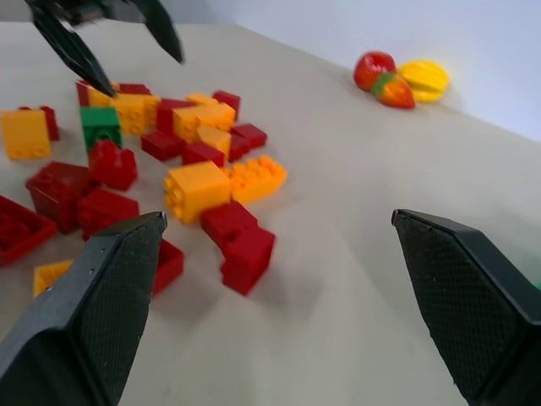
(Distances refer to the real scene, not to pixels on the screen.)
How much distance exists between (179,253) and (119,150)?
0.112m

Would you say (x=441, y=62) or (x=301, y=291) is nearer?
(x=301, y=291)

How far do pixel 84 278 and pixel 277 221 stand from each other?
0.684 ft

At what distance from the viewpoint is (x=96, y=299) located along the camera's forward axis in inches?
2.41

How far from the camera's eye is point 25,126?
26.2 centimetres

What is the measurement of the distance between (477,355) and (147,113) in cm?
33.7

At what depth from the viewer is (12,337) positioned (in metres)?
0.053

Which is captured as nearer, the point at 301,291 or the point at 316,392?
the point at 316,392

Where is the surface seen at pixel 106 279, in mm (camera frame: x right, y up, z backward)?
(-31, -15, -65)

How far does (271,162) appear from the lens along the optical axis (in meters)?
0.297

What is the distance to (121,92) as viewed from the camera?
1.098 feet

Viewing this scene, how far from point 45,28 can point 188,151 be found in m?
0.133

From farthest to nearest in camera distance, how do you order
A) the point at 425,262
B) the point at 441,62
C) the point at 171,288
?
the point at 441,62 > the point at 171,288 > the point at 425,262

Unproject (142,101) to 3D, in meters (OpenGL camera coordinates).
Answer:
(-0.122, 0.099, -0.330)

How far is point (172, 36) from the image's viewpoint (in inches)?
11.54

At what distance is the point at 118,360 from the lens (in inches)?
2.71

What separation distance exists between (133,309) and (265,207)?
8.05 inches

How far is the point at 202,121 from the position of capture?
0.322 m

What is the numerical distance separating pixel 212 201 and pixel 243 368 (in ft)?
0.392

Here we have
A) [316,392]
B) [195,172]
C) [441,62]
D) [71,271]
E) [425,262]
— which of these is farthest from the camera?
[441,62]

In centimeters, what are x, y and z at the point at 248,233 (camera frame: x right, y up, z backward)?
(-1.1, -2.0, -20.7)

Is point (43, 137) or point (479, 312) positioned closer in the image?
point (479, 312)

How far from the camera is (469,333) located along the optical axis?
6.8 centimetres
